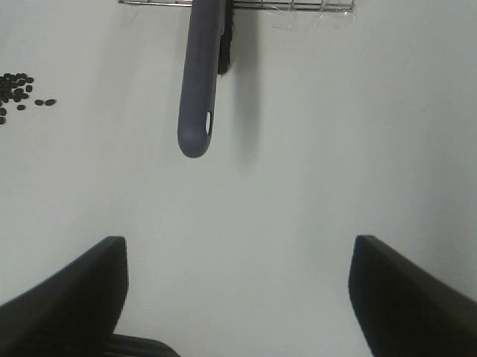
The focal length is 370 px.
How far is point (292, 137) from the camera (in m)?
0.442
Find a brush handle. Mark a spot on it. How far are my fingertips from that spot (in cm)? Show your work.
Where the fingertips would meet: pixel (239, 262), depth: about 12.0 cm
Brush handle: pixel (207, 14), depth: about 33.9 cm
Forward = object depth - fingertip depth = 33.9 - 12.0 = 21.9 cm
Right of the fingertips: about -2.9 cm
Down from the fingertips: about -16.8 cm
Straight-line distance = sqrt(forward^2 + right^2 + down^2) = sqrt(21.9^2 + (-2.9)^2 + (-16.8)^2) = 27.8 cm
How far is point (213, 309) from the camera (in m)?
0.417
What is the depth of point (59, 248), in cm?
43.9
